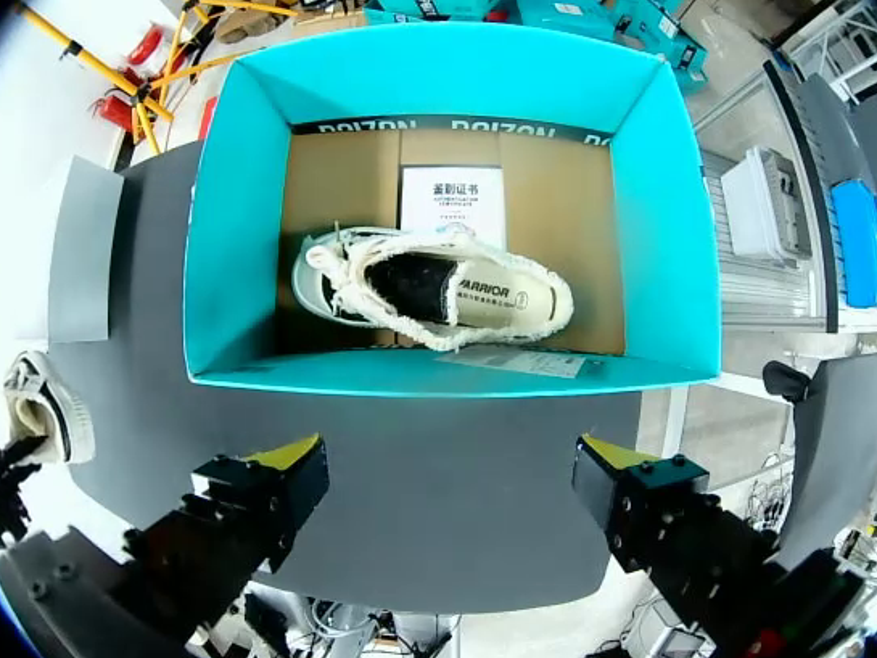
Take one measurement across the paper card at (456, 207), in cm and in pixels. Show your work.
Physical span ≈ 11.2 cm
Edge pixels: (399, 207), (504, 207)
Span in the image = 504 − 399 = 105 px
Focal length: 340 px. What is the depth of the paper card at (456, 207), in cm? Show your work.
Depth = focal length × physical span / span in the image = 340 × 11.2 / 105 = 36.3 cm
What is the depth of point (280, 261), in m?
0.338
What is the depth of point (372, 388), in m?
0.196
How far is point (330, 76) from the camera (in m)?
0.242
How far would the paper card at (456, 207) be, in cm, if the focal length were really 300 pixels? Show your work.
Depth = focal length × physical span / span in the image = 300 × 11.2 / 105 = 32.0 cm
